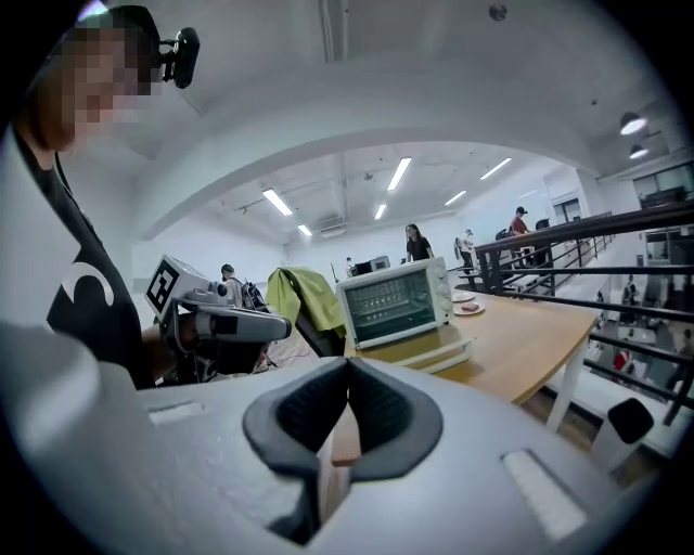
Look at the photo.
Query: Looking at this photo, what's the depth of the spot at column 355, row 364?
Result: 9.7 centimeters or so.
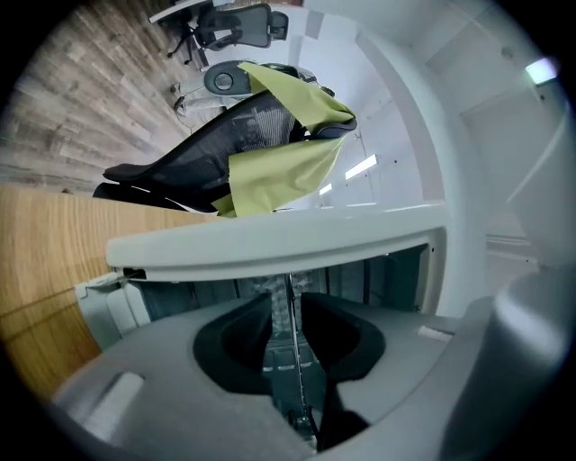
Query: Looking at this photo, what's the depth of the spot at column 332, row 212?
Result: 6.0 centimeters or so.
